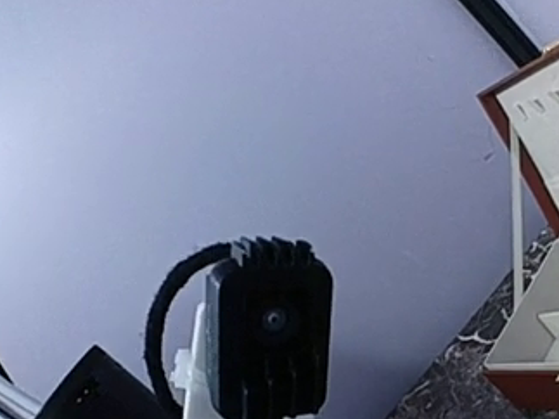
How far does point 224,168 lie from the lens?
0.731 m

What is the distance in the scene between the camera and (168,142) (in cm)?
72.2

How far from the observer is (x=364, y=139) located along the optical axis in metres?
0.760

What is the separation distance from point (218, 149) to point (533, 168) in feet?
1.221

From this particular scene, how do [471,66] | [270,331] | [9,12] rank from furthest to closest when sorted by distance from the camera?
1. [471,66]
2. [9,12]
3. [270,331]

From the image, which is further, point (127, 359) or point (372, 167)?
point (372, 167)

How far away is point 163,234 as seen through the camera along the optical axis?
0.717 m

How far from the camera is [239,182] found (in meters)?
0.734

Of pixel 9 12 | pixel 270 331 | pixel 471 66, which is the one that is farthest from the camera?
pixel 471 66

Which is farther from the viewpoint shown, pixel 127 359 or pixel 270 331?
pixel 127 359

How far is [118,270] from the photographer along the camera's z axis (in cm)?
70.7

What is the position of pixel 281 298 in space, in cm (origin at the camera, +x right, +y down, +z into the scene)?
(0.0, 2.6, 17.1)

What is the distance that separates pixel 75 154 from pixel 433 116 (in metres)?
0.466

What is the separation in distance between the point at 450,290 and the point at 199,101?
411 millimetres

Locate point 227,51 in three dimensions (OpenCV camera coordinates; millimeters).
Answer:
(-69, -201, 738)

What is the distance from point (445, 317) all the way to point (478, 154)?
230 millimetres

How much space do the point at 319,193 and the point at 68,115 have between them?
331 mm

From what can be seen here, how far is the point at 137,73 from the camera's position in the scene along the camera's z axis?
719 mm

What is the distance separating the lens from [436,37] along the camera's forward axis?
783 millimetres

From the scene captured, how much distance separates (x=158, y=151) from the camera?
71.9cm

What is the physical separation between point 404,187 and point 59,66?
1.543 ft

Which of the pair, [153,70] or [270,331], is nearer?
[270,331]

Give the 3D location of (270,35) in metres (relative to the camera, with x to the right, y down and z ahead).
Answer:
(-0.015, -0.224, 0.746)
